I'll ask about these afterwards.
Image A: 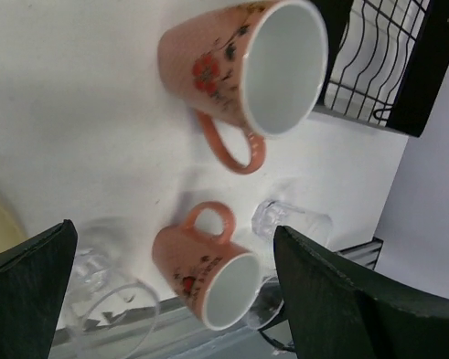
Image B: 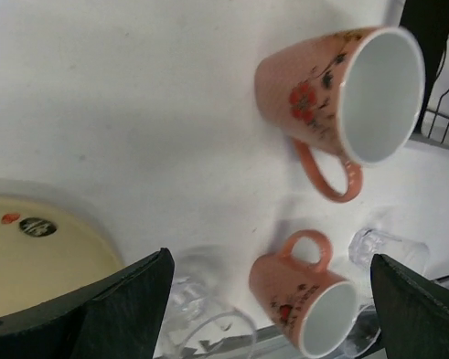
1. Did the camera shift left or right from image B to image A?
Right.
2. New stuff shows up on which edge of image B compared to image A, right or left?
Left.
